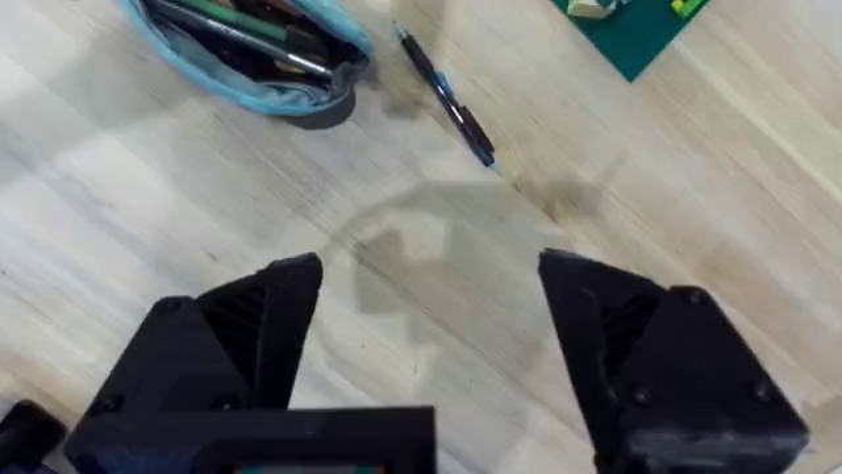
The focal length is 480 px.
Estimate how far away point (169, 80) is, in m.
0.40
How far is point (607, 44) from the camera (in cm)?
41.4
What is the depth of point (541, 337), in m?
0.44
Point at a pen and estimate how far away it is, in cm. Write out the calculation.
Position in the image: (447, 96)
Endpoints: (396, 26), (494, 163)
Size in pixels = √((494 − 396)² + (163 − 26)²) = 168 px
True size ≈ 14.1 cm
Distance = focal length × true size ÷ size in pixels = 480 × 14.1 ÷ 168 = 40.3 cm
